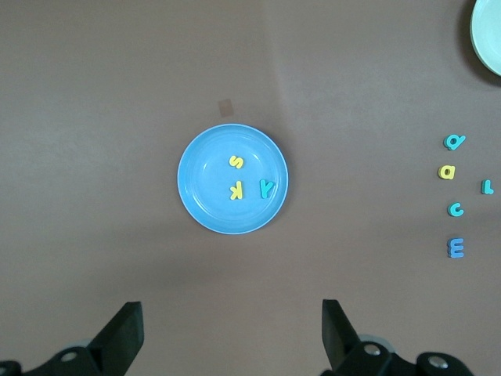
Width across the blue plate at <209, 175>, please.
~197 mm.
Depth of the blue plate at <209, 175> from the viewer?
~559 mm.
